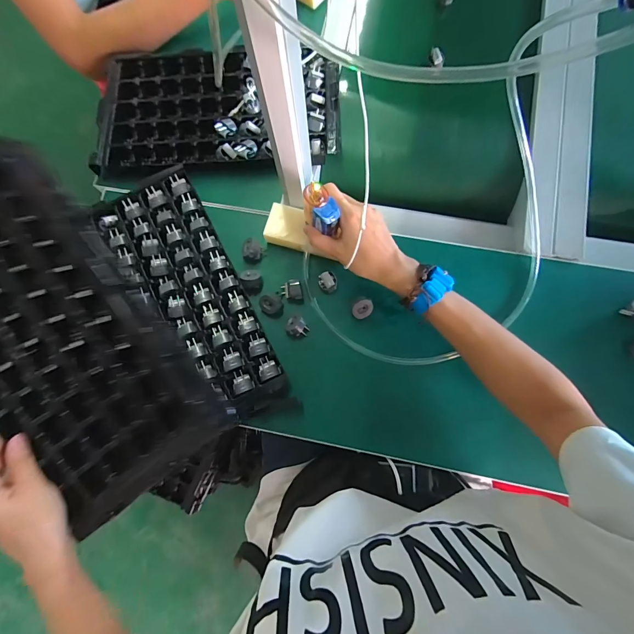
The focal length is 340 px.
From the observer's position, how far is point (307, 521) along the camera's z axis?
336 mm

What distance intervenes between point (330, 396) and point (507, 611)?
0.273 meters

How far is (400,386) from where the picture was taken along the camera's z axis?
438mm

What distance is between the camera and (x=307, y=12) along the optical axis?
576 mm

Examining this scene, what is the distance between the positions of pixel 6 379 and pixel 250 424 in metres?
0.258

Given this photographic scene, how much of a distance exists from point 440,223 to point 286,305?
0.265 m

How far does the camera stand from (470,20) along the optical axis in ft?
1.854

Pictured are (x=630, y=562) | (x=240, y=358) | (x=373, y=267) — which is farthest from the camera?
(x=240, y=358)

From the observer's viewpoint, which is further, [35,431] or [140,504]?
[140,504]

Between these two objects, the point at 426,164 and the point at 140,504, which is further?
the point at 140,504

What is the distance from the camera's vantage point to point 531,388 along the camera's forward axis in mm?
350

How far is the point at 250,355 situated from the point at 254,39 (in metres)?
0.320

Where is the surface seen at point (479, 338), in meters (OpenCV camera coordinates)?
(0.177, 0.024, 0.373)

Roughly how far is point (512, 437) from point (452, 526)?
15.6 centimetres

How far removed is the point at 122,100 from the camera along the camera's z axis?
1.729 ft

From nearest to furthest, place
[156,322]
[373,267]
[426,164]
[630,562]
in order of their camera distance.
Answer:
1. [630,562]
2. [156,322]
3. [373,267]
4. [426,164]

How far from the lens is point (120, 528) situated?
1.146 meters

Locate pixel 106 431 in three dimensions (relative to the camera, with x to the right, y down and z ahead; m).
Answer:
(-0.203, 0.110, 0.329)

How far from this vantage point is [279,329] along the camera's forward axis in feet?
1.517

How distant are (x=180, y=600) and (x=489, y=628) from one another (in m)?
1.209

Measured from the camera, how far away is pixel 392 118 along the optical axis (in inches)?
20.92

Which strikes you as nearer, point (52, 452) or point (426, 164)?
point (52, 452)

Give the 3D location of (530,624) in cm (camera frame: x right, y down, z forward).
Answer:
(12.1, 17.4, 19.3)
